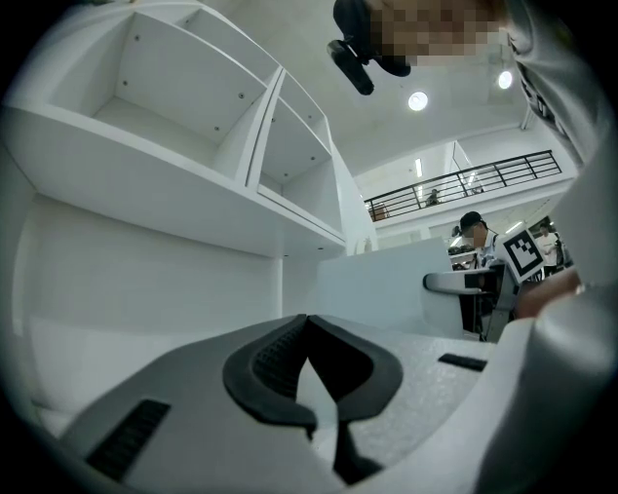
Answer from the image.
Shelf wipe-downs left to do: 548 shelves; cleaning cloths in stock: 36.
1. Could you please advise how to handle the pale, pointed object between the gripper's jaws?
Gently, keeping clear of its pointed tip
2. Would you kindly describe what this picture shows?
A fisheye view past a gripper's dark jaws shows empty white shelving, with people working in a bright hall and a railed upper level behind.
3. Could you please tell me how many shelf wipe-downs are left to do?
There are 548 shelves left to wipe down.
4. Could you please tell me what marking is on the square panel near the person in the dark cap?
A black-and-white blocky marker pattern
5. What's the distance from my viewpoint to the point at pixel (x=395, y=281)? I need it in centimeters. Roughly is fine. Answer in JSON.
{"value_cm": 22}
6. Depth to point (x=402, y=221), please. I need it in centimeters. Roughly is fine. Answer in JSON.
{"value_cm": 316}
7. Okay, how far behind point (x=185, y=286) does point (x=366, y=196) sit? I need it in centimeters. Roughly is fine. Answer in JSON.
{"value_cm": 406}
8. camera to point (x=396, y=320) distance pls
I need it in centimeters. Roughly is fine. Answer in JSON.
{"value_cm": 20}
